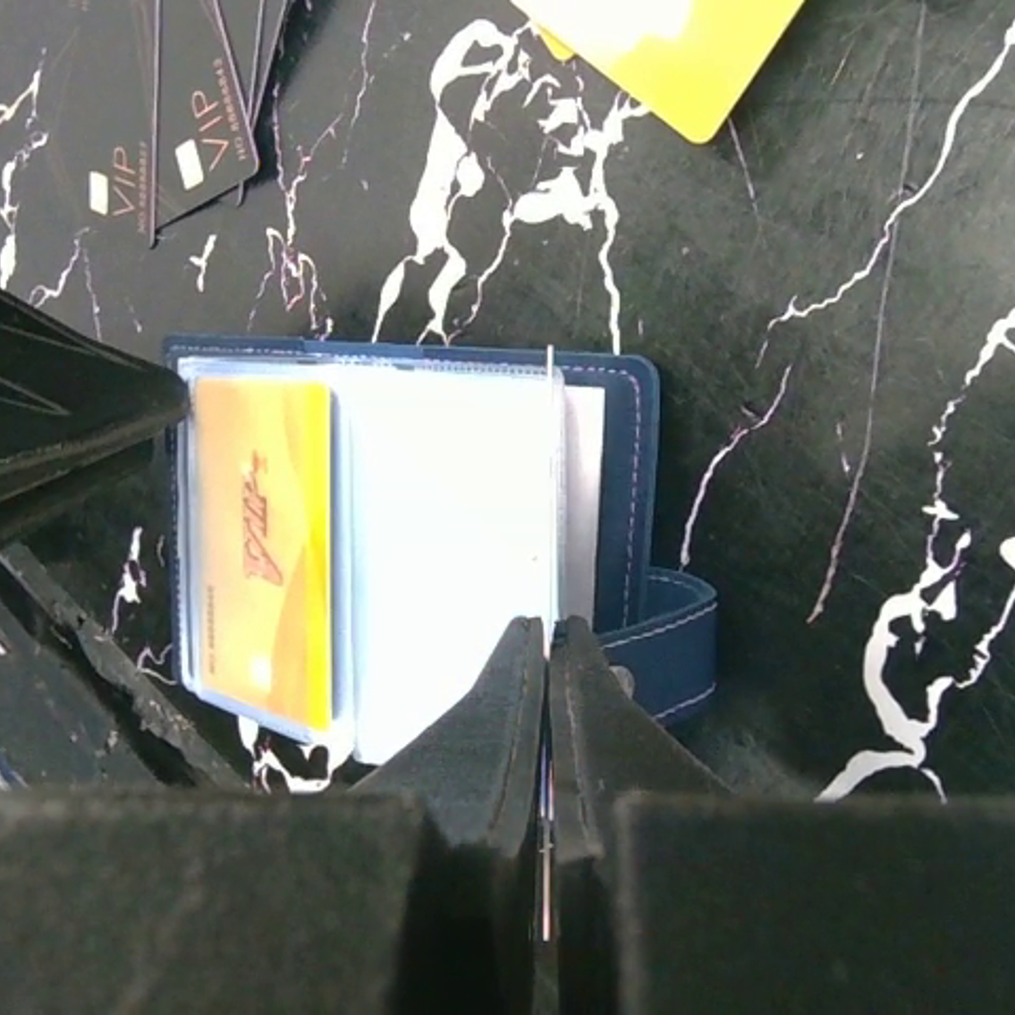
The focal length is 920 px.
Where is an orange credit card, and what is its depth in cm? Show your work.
Position in the image: (263, 421)
Endpoints: (260, 379), (263, 715)
Size in pixels = √((263 - 260)² + (715 - 379)²) = 336 px
Real size ≈ 8.7 cm
Depth = focal length × real size / size in pixels = 920 × 8.7 / 336 = 23.8 cm
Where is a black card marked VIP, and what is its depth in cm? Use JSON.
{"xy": [206, 157], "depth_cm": 24.0}
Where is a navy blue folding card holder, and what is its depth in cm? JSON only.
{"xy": [654, 601], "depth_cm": 18.4}
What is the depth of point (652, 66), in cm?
16.1
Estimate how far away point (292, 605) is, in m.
0.23
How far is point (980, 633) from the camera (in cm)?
15.8
